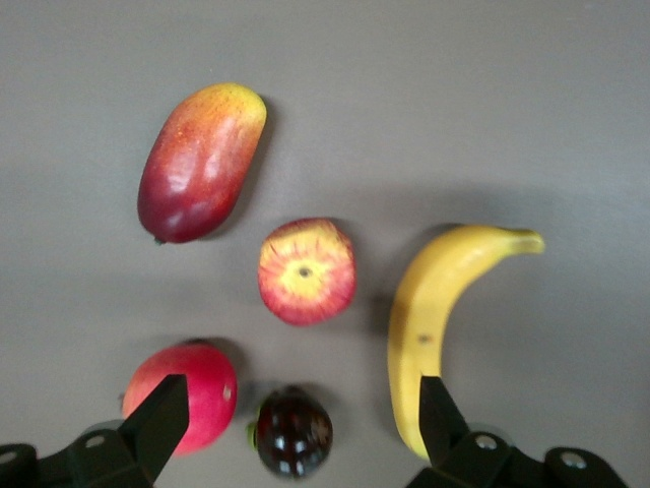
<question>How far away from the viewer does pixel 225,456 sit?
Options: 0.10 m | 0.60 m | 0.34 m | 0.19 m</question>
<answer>0.34 m</answer>
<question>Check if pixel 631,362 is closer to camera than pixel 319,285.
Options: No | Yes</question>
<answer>No</answer>
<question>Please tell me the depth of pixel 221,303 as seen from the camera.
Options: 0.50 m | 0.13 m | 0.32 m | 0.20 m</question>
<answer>0.32 m</answer>
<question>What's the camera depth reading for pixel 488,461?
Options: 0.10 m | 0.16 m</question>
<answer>0.10 m</answer>
